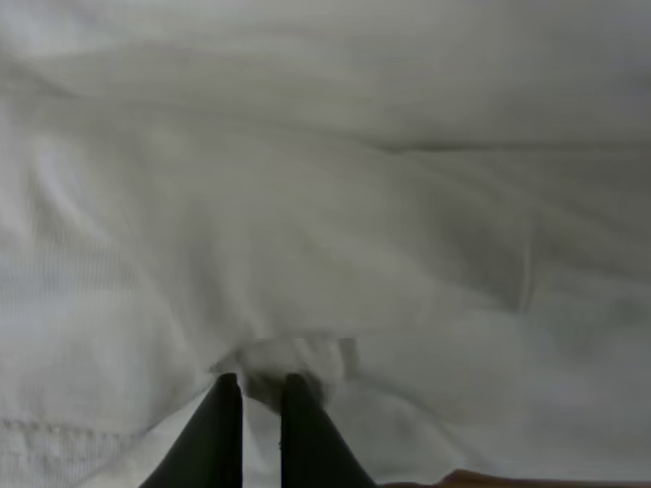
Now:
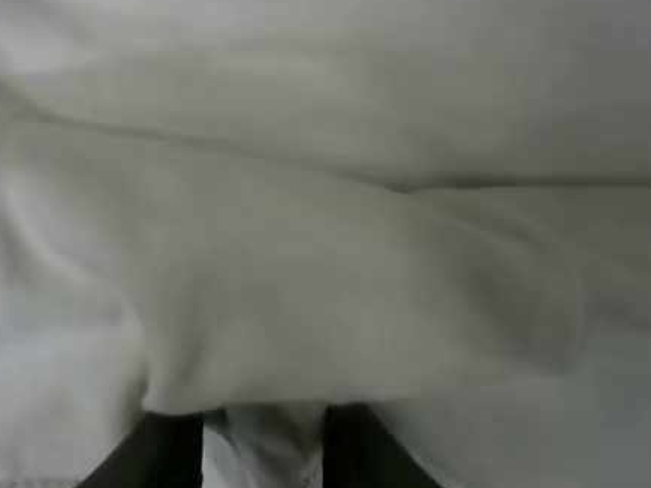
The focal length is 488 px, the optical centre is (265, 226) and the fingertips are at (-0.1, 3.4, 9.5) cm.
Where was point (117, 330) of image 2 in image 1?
[135, 281]
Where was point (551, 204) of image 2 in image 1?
[512, 167]
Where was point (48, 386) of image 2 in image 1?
[72, 334]
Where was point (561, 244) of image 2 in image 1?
[521, 202]
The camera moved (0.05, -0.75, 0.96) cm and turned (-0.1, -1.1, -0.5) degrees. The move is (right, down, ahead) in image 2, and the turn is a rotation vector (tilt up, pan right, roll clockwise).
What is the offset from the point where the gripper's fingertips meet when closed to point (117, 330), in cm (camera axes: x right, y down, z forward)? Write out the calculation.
Match in image 1: (135, 281)
Lens distortion: small
Without the rotation = (135, 281) rotated by (0.1, 1.1, 0.5) degrees = (145, 279)
Shift in y = 279 − 330 = -51 px
Pixels from centre = 279 − 226 = 53 px
Depth = (focal length × move down − pixels from centre × move ahead) ÷ shift = (488 × (-0.75) − 53 × 0.96) ÷ (-51) = (-366 − 50.88) ÷ (-51) = -416.88 ÷ (-51) = 8.2 cm
Right of the camera = (x − centre x) × depth ÷ focal length = (117 − 265) × 8.2 ÷ 488 = -2.5 cm
Down from the camera = (y − centre y) × depth ÷ focal length = (330 − 226) × 8.2 ÷ 488 = 1.7 cm
From the fingertips = (right, down, depth) − fingertips = (-2.5, 1.7, 8.2) − (-0.1, 3.4, 9.5) = (-2.4, -1.7, -1.3) cm
If I closed now, would that point be between the fingertips? no
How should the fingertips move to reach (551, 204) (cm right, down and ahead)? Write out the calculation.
Match in image 1: (512, 167)
Lens distortion: small
Without the rotation = (512, 167) rotated by (0.1, 1.1, 0.5) degrees = (524, 168)
Shift in y = 168 − 204 = -36 px
Pixels from centre = 168 − 226 = -58 px
Depth = (focal length × move down − pixels from centre × move ahead) ÷ shift = (488 × (-0.75) − (-58) × 0.96) ÷ (-36) = (-366 − (-55.68)) ÷ (-36) = -310.32 ÷ (-36) = 8.6 cm
Right of the camera = (x − centre x) × depth ÷ focal length = (551 − 265) × 8.6 ÷ 488 = 5.0 cm
Down from the camera = (y − centre y) × depth ÷ focal length = (204 − 226) × 8.6 ÷ 488 = -0.4 cm
From the fingertips = (right, down, depth) − fingertips = (5.0, -0.4, 8.6) − (-0.1, 3.4, 9.5) = (5.1, -3.8, -0.9) cm
If I closed now, would that point be between the fingertips? no
